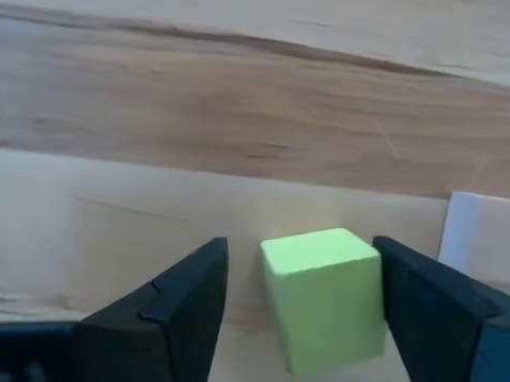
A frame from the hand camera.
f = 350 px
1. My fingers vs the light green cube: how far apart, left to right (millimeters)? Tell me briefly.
3 millimetres to the right, roughly.
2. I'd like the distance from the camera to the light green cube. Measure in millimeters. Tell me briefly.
About 92 millimetres.
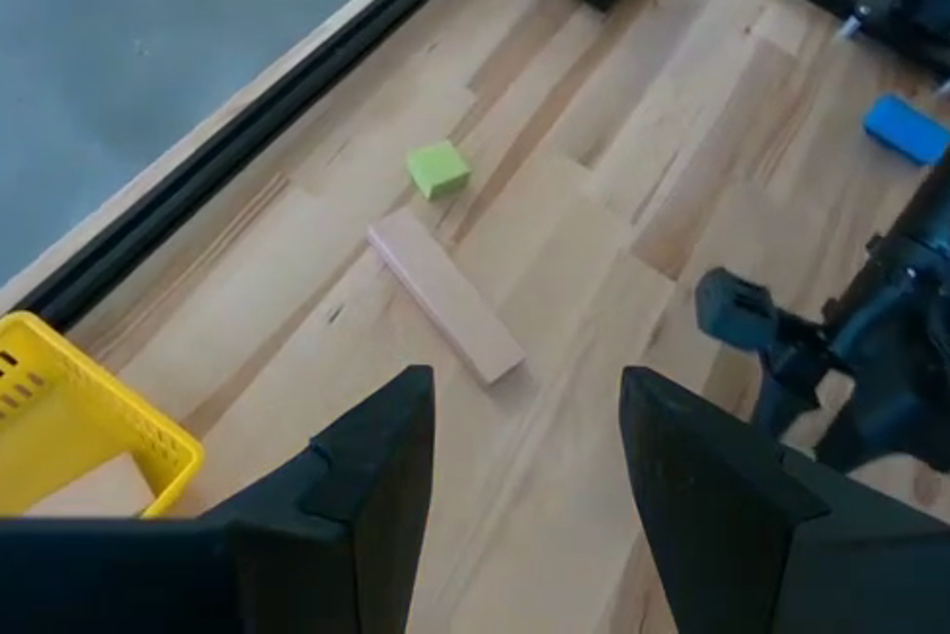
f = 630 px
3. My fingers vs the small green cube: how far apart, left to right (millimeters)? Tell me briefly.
39 millimetres to the left, roughly.
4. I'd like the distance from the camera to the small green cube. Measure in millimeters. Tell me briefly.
About 422 millimetres.
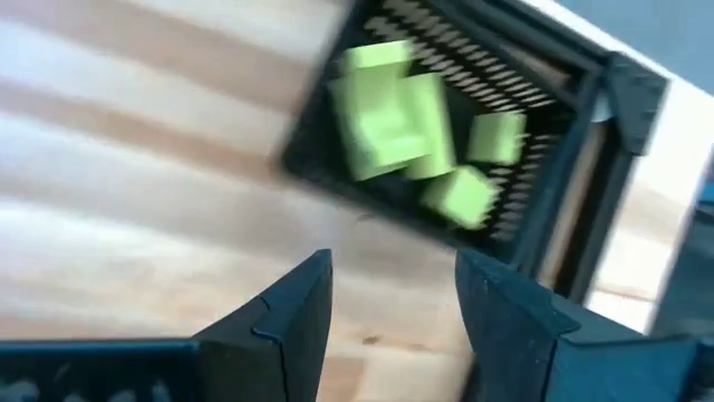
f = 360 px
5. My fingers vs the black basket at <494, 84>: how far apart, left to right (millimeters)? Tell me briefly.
70 millimetres to the right, roughly.
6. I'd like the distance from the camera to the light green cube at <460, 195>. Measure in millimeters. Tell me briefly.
About 227 millimetres.
